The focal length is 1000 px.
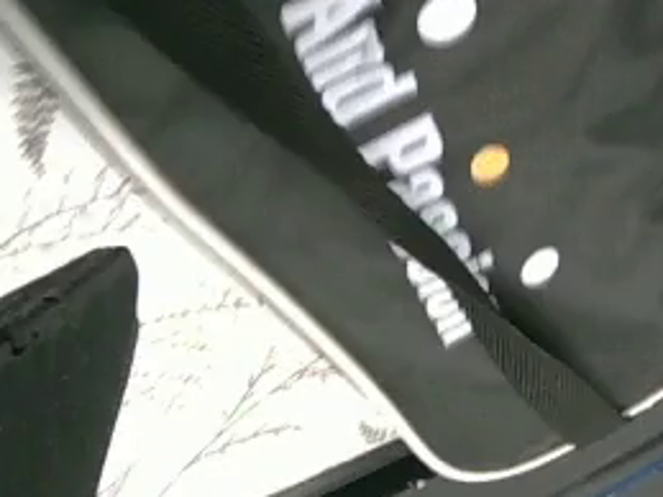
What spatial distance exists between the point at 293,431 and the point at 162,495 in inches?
1.50

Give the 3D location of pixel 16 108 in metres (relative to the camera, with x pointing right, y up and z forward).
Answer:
(-0.059, 0.027, 0.194)

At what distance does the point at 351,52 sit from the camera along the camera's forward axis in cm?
18.1

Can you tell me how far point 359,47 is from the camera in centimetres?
18.1

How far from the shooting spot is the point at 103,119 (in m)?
0.18

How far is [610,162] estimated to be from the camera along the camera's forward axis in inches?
8.98

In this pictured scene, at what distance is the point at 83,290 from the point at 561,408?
0.612ft

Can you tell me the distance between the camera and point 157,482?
27.3 centimetres

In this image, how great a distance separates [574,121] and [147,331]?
0.361 feet

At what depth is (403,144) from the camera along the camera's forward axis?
0.653ft

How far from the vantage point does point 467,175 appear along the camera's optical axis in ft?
0.69

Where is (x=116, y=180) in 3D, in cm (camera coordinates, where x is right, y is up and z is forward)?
(-4.4, 1.5, 21.3)

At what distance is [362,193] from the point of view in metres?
0.20

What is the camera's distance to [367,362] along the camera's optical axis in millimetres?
241

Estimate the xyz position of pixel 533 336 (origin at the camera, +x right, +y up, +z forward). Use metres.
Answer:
(0.052, -0.022, 0.255)

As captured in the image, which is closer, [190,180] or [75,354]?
[75,354]

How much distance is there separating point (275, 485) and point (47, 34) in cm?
17.3

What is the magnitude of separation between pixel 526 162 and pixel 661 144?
0.142 ft

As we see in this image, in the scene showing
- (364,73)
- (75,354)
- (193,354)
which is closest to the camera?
(75,354)

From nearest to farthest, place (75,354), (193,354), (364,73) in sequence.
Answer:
1. (75,354)
2. (364,73)
3. (193,354)

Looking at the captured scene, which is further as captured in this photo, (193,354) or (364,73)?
(193,354)
